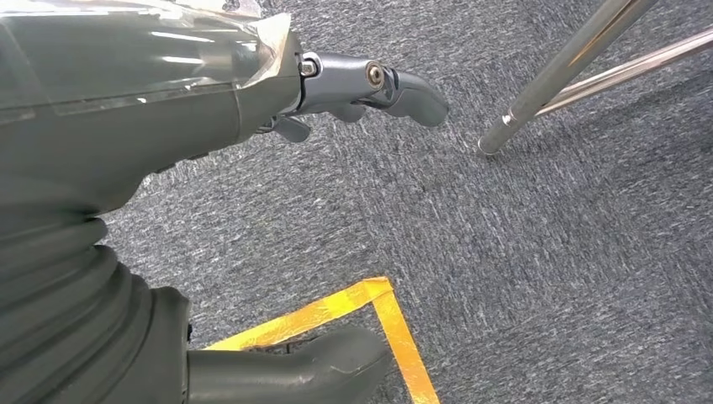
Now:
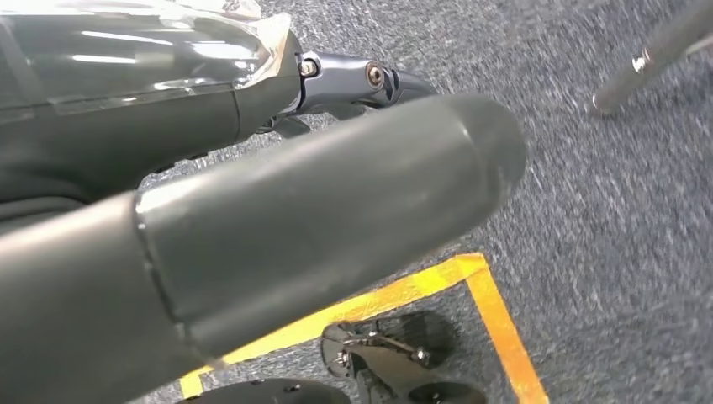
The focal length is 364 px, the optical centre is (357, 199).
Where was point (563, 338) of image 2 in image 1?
[456, 352]
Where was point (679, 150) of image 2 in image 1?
[543, 188]
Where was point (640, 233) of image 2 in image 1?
[515, 257]
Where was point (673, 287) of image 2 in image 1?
[539, 302]
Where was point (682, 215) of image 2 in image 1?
[545, 243]
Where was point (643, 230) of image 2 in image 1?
[518, 254]
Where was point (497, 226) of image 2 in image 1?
[400, 252]
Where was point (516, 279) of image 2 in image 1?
[417, 300]
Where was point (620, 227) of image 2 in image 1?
[500, 252]
